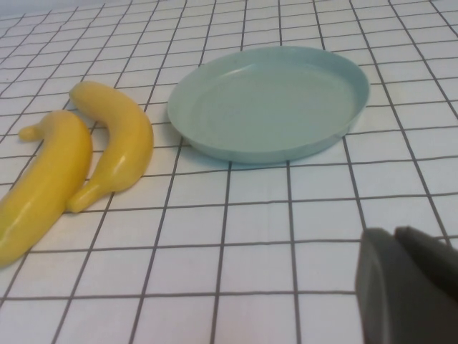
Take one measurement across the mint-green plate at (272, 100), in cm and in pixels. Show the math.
True size ≈ 19.9 cm
Opposite edges: (168, 116), (368, 94)
Size in the image = √((368 − 168)² + (116 − 94)²) = 201 px
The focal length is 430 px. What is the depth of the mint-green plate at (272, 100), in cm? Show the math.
Distance from the camera = focal length × true size / size in the image = 430 × 19.9 / 201 = 42.6 cm
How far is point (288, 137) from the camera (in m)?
0.415
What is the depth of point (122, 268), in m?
0.321
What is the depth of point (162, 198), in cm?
37.8
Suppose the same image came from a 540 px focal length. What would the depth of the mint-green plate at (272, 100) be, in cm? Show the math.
Distance from the camera = focal length × true size / size in the image = 540 × 19.9 / 201 = 53.5 cm
